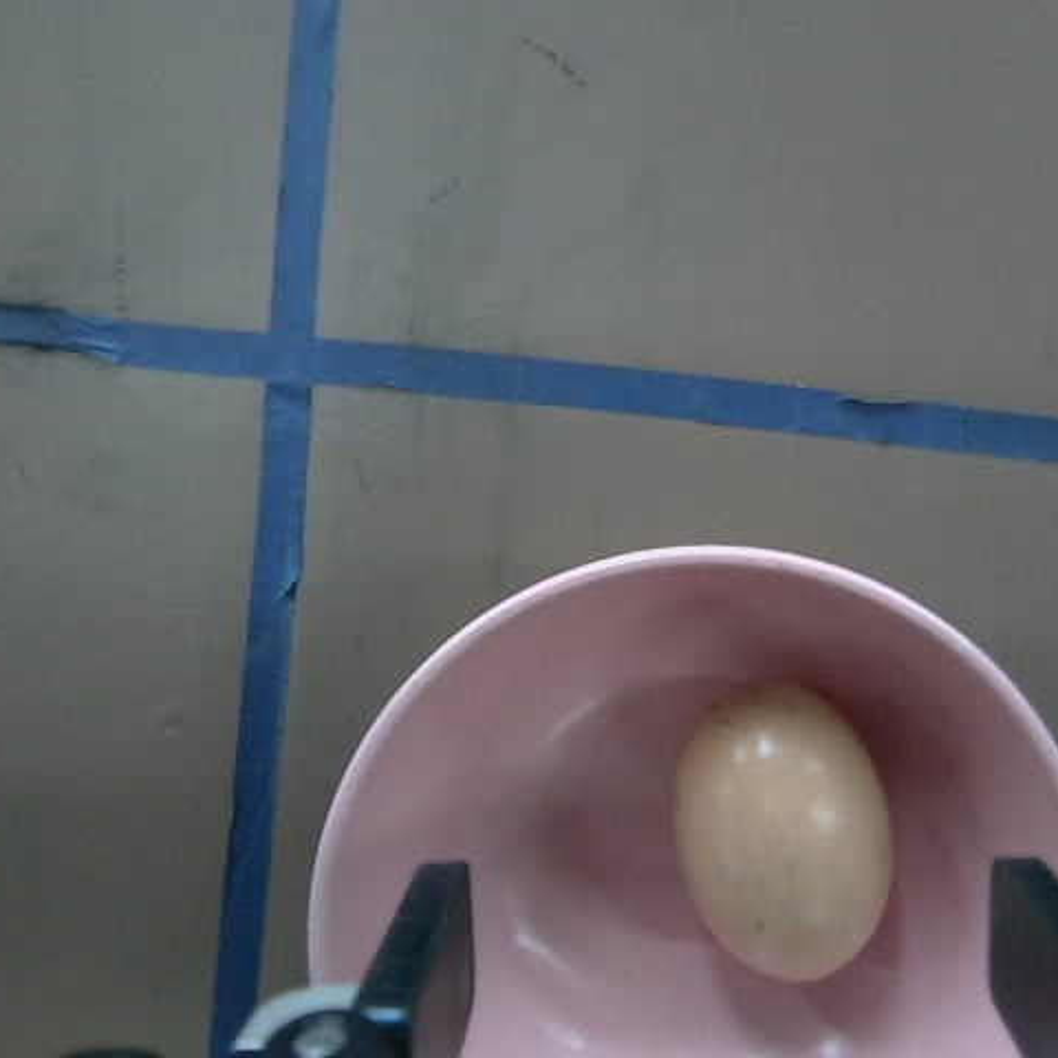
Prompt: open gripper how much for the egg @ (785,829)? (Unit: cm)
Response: 4 cm

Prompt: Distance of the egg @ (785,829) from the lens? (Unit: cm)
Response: 19 cm

